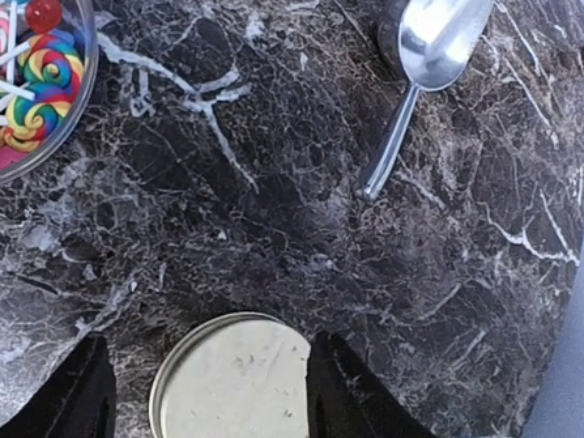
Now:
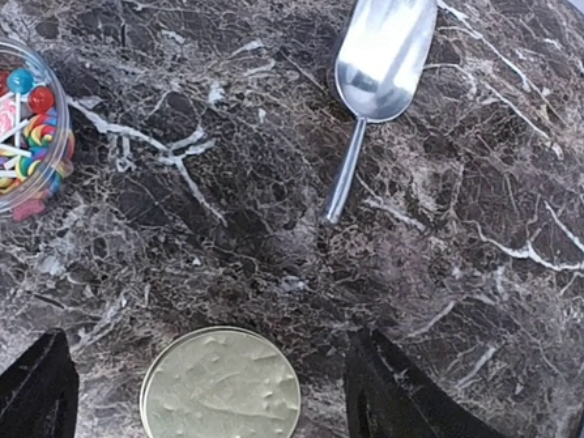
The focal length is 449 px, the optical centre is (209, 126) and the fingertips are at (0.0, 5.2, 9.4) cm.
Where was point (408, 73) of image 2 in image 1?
[462, 44]
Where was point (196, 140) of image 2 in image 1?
[230, 83]
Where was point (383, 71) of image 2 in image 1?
[433, 34]
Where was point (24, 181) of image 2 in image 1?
[17, 131]
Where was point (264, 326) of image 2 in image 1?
[289, 310]
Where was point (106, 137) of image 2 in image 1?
[118, 69]
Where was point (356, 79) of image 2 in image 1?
[403, 36]
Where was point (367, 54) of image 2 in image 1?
[421, 12]
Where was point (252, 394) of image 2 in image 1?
[275, 389]
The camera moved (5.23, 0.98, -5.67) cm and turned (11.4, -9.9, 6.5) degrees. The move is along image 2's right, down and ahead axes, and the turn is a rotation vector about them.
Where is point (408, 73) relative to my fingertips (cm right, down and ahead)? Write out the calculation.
Same point in image 1: (462, 44)
Lens distortion: too large to triangulate
Estimated depth ~ 25.4 cm
Right of the camera ~ 12.1 cm
Down from the camera ~ -3.2 cm
From the fingertips = (right, down, depth) - fingertips = (12.1, -3.2, 25.4) - (0.0, 5.2, 9.4) = (12.1, -8.4, 16.0) cm
Between the fingers? no
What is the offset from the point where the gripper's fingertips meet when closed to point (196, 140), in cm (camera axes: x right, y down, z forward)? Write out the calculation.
Same point in image 1: (230, 83)
Lens distortion: small
Without the rotation = (230, 83) rotated by (-11.4, 9.9, -6.5) degrees = (309, 166)
Parallax in x = 309 - 196 = 113 px
Pixels from centre = 309 - 209 = 100 px
Depth = (focal length * move right - pixels from centre * move ahead) / parallax = (449 * 5.23 - 100 * (-5.67)) / 113 = (2348.27 - (-567)) / 113 = 2915.27 / 113 = 25.8 cm
Right of the camera = (x - centre x) * depth / focal length = (196 - 209) * 25.8 / 449 = -0.7 cm
Down from the camera = (y - centre y) * depth / focal length = (140 - 126) * 25.8 / 449 = 0.8 cm
From the fingertips = (right, down, depth) - fingertips = (-0.7, 0.8, 25.8) - (0.0, 5.2, 9.4) = (-0.7, -4.4, 16.4) cm
Between the fingers? no
